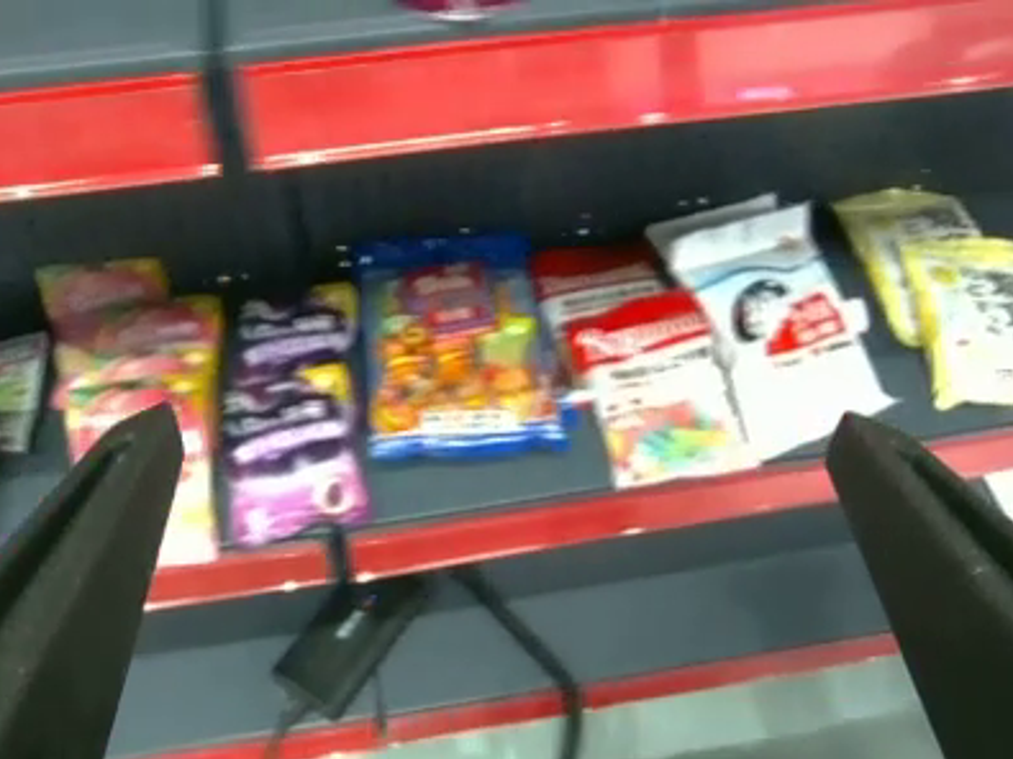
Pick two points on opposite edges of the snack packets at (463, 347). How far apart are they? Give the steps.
Physical span ≈ 16.5 cm
Opposite edges: (367, 353), (551, 342)
Span in pixels = √((551 − 367)² + (353 − 342)²) = 184 px
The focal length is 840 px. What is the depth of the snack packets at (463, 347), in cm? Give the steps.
Depth = focal length × physical span ÷ span in pixels = 840 × 16.5 ÷ 184 = 75.3 cm
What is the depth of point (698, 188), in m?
0.835
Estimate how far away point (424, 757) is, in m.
1.052
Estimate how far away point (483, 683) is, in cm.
104.6
